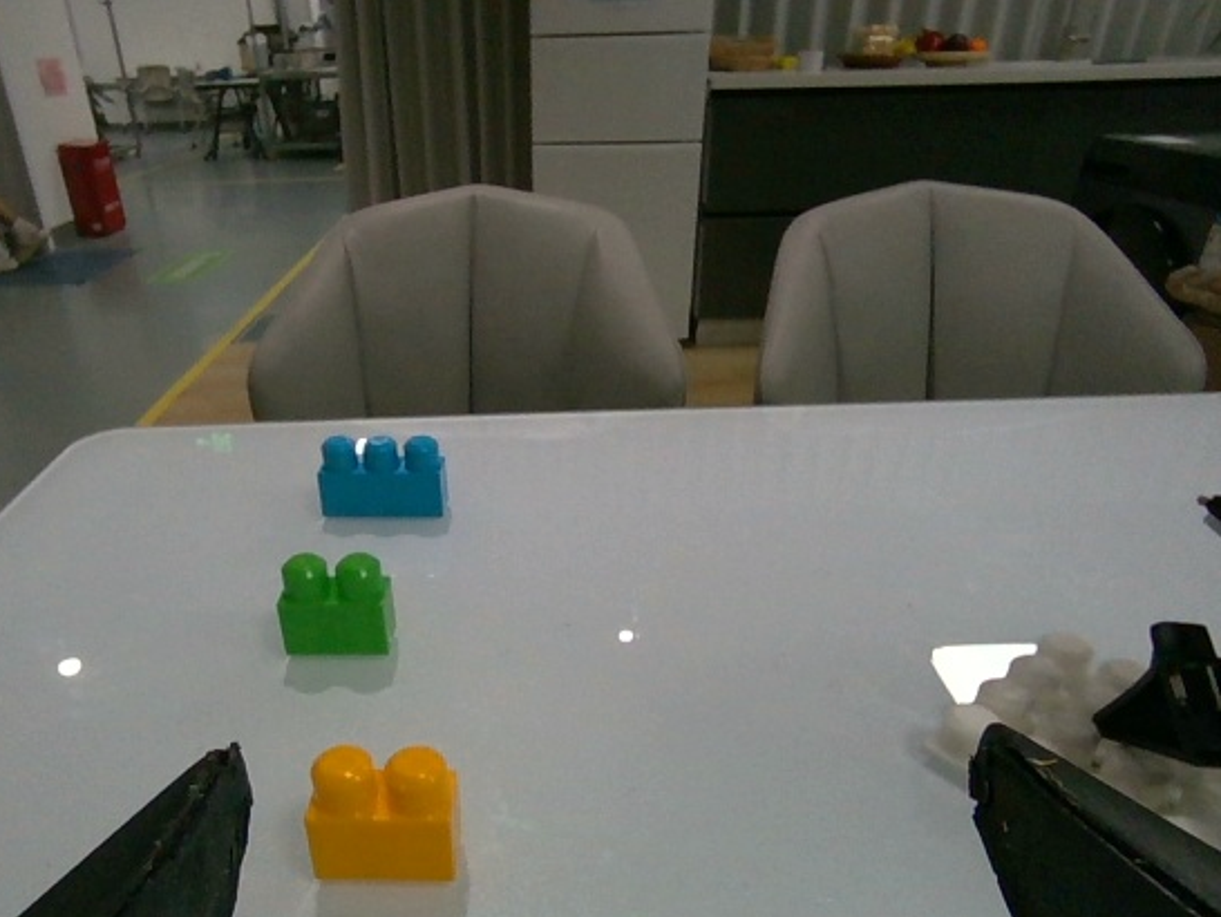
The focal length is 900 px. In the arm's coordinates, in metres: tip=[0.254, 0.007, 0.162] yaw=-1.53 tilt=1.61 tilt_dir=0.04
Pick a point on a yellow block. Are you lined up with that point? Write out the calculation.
Yellow block: at (383, 812)
Spot straight below the gripper: below the image
Error right in the image ≈ -0.057 m
Error up in the image ≈ 0.209 m
Image right, in the arm's axes = (cos(yaw), sin(yaw)) = (cos(-1.53), sin(-1.53)) = (0.041, -0.999)
Image up, in the arm's axes = (-sin(yaw), cos(yaw)) = (0.999, 0.041)
Move = error right · image right + error up · image up = -0.057 · (0.041, -0.999) + 0.209 · (0.999, 0.041) = (0.206, 0.066) m
Goal = tip + move = (0.254, 0.007) + (0.206, 0.066) = (0.460, 0.073) m
Length of the move = √(0.206² + 0.066²) = 0.216 m
Lined up (within 0.02 m)? 0.216 ≥ 0.02, so no
